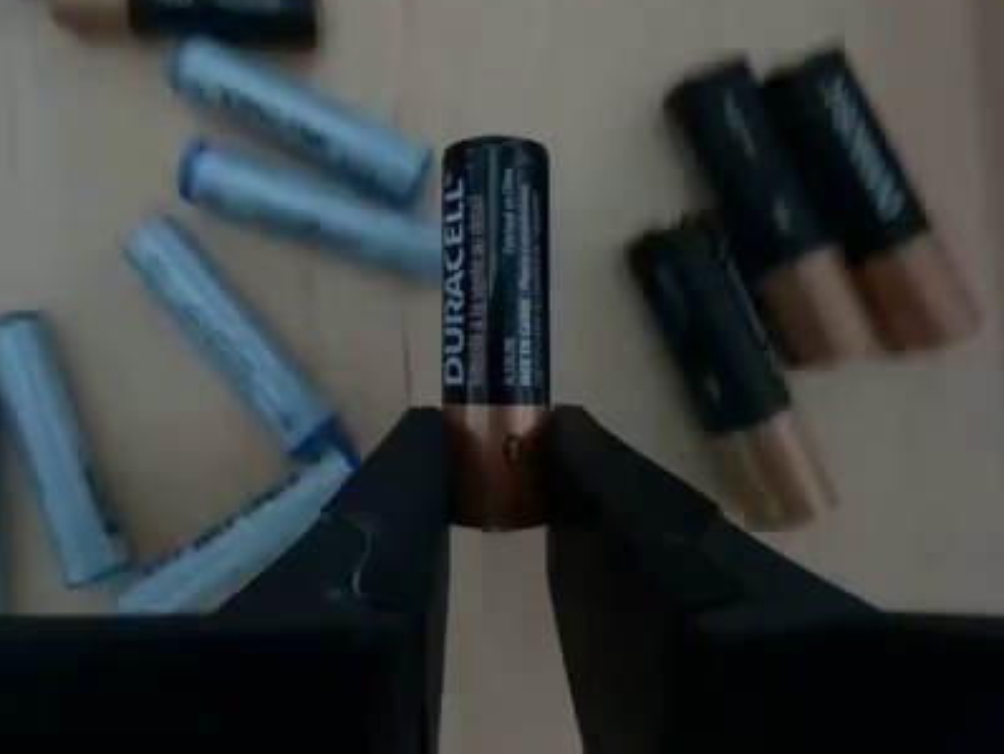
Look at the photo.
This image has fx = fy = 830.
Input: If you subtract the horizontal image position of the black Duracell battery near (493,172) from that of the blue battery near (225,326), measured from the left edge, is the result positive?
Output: no
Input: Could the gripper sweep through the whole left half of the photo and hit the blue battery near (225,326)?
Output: yes
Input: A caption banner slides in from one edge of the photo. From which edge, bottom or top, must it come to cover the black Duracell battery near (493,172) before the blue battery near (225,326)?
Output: top
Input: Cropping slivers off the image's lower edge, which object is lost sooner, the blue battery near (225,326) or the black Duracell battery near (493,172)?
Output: the blue battery
